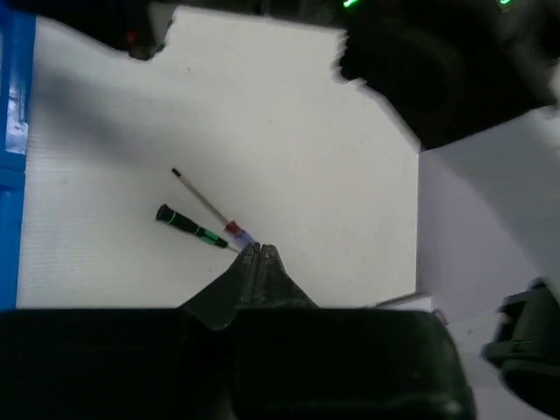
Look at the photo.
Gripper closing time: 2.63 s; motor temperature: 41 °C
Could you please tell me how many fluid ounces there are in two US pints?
There are 32 US fluid ounces in two US pints.
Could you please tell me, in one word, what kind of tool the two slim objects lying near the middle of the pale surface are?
Screwdrivers
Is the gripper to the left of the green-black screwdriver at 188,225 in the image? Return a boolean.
false
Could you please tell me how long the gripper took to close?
2.63 s
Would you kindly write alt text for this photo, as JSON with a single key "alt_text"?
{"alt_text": "Two screwdrivers lying on a pale surface, with dark, blurry machine parts in the foreground and a blue object at the left edge."}
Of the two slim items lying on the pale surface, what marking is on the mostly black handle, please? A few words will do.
Bright green bands
